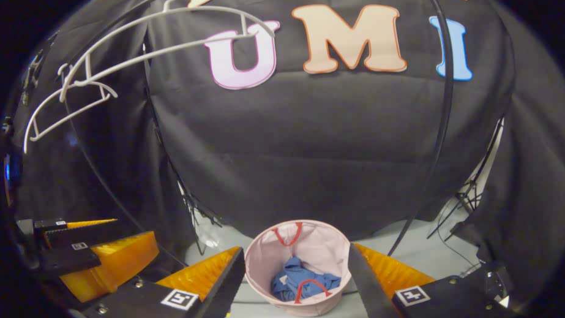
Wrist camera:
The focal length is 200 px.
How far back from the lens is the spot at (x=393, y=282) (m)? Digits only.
0.075
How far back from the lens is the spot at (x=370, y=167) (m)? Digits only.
0.687
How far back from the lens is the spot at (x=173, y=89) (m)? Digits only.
0.739
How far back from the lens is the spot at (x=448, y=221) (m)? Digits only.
0.958
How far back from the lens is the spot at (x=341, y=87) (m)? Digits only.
0.586
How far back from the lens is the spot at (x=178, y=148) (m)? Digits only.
0.866
